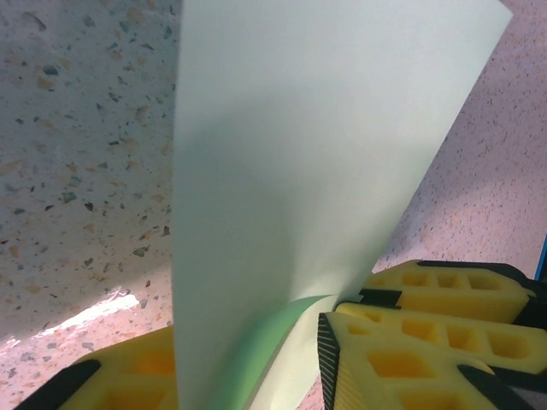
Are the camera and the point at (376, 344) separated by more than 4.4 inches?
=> No
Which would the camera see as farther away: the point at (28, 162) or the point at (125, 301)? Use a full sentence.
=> As for the point at (28, 162) and the point at (125, 301), the farther away is the point at (125, 301).
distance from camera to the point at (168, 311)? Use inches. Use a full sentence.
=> In camera coordinates, the point at (168, 311) has a depth of 4.6 inches.
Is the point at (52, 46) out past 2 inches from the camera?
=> Yes
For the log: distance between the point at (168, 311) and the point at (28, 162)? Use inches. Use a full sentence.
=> The point at (168, 311) and the point at (28, 162) sit about 2.5 inches from each other.
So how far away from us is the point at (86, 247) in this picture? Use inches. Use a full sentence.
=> Measured from the camera, the point at (86, 247) is 3.7 inches away.
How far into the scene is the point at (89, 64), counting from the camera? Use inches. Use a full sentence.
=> From the lens, the point at (89, 64) is about 3.3 inches away.
